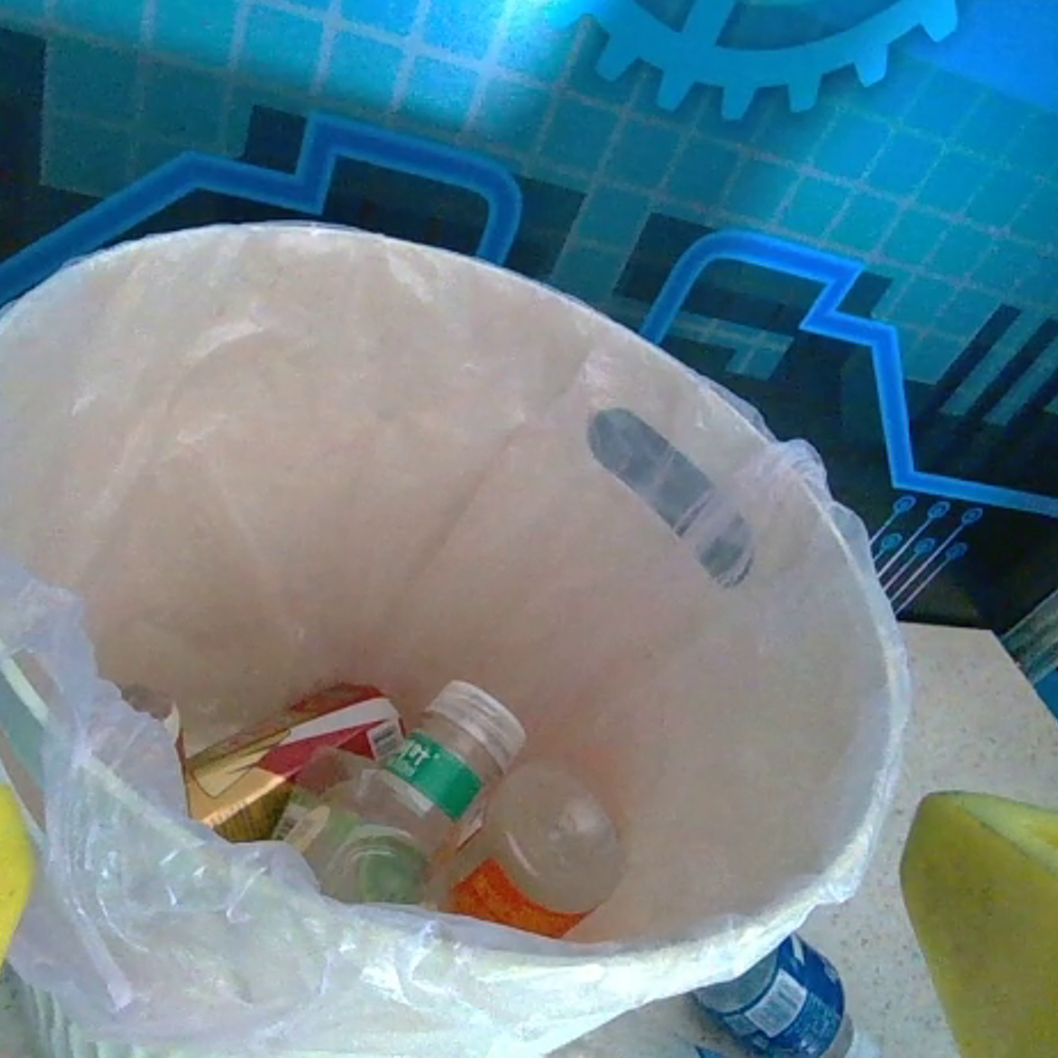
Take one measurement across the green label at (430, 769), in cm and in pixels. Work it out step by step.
True span: about 3.4 cm
Edges: (401, 747), (472, 801)
Apparent span = sqrt((472 - 401)^2 + (801 - 747)^2) = 89 px
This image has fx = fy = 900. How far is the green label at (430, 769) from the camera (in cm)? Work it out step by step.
Depth = focal length * true span / apparent span = 900 * 3.4 / 89 = 34.4 cm
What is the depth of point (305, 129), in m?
0.418
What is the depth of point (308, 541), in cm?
40.9
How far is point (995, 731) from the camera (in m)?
0.732
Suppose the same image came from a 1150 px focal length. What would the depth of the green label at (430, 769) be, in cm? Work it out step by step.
Depth = focal length * true span / apparent span = 1150 * 3.4 / 89 = 43.9 cm
